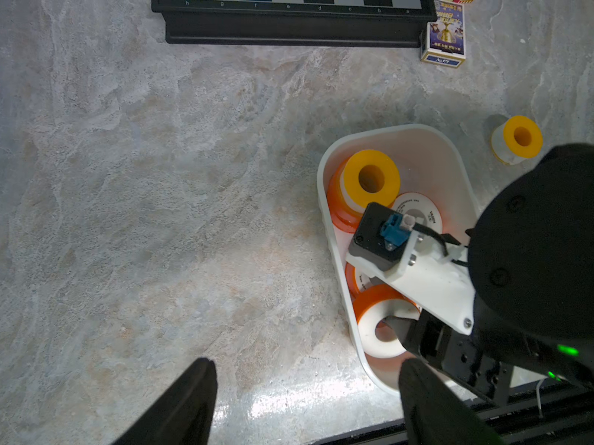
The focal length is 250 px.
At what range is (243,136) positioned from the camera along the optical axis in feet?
1.05

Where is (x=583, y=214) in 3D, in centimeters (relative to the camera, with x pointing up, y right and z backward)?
(0.2, 9.2, -7.5)

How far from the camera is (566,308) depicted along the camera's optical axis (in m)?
0.07

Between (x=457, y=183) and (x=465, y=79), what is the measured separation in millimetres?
190

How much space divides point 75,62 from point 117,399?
371 millimetres

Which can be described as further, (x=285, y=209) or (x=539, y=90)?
(x=539, y=90)

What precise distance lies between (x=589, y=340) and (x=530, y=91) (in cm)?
45.9

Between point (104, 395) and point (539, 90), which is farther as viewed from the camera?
point (539, 90)

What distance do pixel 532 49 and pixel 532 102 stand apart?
0.293 feet

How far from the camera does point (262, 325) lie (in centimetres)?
28.0

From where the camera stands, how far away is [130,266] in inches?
11.17

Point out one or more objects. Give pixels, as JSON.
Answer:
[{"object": "stacked ring", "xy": [370, 179]}]

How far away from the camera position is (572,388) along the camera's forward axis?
0.30 metres

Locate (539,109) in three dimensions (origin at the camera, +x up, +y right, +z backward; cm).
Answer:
(16.0, 36.8, -36.0)

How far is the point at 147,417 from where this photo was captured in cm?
6.7

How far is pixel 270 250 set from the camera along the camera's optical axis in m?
0.30

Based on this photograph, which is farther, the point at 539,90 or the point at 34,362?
the point at 539,90

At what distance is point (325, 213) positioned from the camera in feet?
0.82
